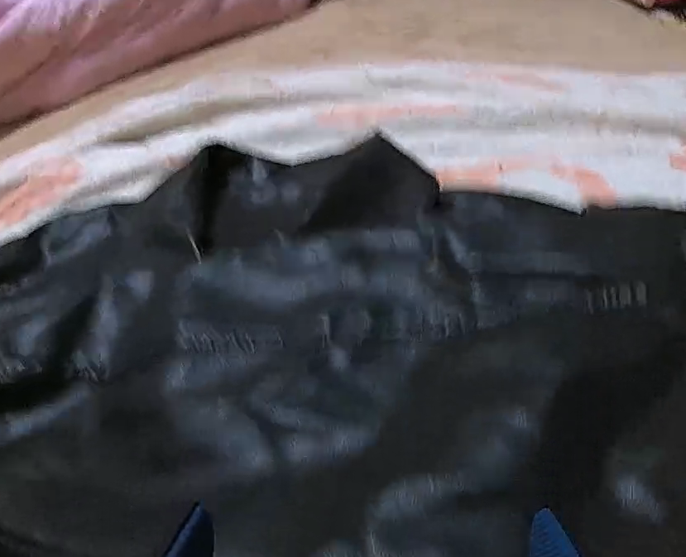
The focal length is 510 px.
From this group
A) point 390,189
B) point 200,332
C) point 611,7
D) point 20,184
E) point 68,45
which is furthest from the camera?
point 611,7

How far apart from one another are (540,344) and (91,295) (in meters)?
0.22

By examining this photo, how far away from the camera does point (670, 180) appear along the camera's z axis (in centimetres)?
30.4

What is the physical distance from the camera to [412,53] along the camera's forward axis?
646mm

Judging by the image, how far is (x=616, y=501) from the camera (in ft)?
0.39

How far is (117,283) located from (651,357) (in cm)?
24.6

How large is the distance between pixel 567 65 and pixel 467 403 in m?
0.57

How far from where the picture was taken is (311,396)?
0.17m

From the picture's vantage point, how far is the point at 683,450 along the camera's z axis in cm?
12.3

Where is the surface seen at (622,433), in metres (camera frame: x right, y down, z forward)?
(0.085, 0.044, 0.132)

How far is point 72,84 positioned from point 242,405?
95.9 cm

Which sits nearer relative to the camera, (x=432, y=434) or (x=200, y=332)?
(x=432, y=434)

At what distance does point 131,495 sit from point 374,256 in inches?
5.34

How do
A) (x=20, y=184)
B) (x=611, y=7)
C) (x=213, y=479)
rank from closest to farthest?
1. (x=213, y=479)
2. (x=20, y=184)
3. (x=611, y=7)

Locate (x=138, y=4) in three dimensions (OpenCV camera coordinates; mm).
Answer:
(-386, -539, 814)

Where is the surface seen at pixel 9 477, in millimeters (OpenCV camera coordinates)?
(-138, 72, 163)

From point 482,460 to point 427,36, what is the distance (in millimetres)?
748

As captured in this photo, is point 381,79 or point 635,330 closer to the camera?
point 635,330

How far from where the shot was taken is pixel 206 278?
0.22 metres

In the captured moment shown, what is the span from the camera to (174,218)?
288mm

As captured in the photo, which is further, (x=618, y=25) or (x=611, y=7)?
(x=611, y=7)

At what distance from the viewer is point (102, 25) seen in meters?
0.81

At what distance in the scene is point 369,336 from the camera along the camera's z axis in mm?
179
